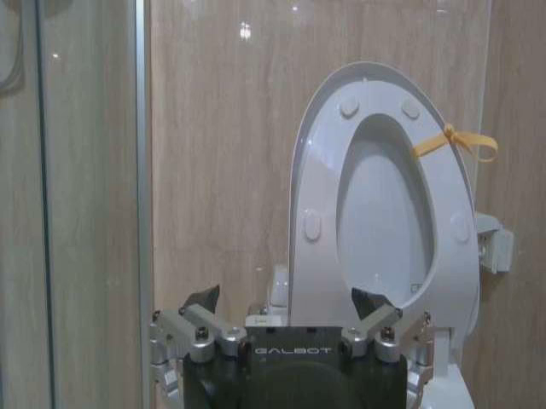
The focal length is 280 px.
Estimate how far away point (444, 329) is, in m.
0.56
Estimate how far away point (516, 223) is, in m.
0.75
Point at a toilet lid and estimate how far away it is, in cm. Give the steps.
Location: (381, 217)
Endpoints: (291, 194), (471, 197)
Apparent span = √((471 − 291)² + (197 − 194)²) = 180 px
Actual span ≈ 34.6 cm
Distance from the camera = focal length × actual span ÷ apparent span = 280 × 34.6 ÷ 180 = 53.8 cm
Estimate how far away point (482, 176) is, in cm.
86.1
